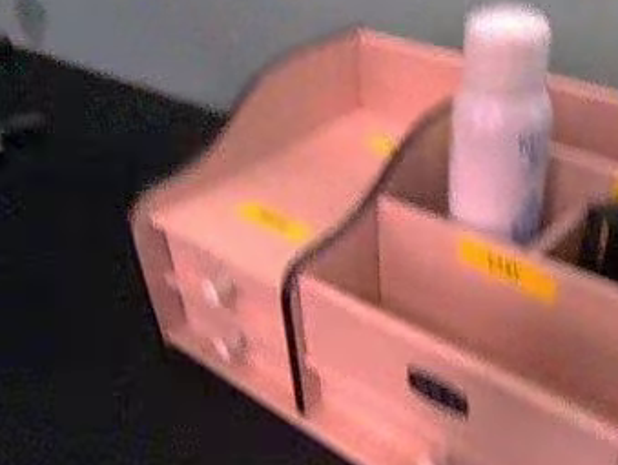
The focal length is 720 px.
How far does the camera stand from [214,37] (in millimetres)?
686

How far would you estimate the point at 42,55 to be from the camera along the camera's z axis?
89.1 centimetres

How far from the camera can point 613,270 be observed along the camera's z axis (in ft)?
0.959

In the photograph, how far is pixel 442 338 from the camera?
35.6cm

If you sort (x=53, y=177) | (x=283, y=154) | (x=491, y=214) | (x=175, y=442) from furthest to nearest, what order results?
(x=53, y=177) > (x=283, y=154) > (x=175, y=442) > (x=491, y=214)

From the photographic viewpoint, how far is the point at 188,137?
67.8 cm

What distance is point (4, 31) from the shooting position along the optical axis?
93.8 centimetres

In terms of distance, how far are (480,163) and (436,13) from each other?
0.237 meters

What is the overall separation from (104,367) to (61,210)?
19.8 cm

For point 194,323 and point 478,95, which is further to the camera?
point 194,323

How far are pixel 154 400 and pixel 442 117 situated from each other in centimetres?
21.5

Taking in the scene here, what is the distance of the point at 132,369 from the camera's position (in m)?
0.420

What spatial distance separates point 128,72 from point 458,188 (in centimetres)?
56.5

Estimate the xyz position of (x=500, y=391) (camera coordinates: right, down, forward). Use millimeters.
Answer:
(71, 59, 259)

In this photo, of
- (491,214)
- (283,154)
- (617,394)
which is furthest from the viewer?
(283,154)

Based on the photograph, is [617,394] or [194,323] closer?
[617,394]

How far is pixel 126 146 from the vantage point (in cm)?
66.8

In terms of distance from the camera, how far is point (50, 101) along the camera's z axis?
770mm

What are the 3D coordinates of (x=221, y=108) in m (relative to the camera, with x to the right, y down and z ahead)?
(-0.083, -0.120, 0.727)

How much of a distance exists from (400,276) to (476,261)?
53 mm

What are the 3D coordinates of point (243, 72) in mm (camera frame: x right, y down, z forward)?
(-58, -146, 681)

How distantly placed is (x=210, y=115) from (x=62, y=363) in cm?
34.4

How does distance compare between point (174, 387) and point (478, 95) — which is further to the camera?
point (174, 387)
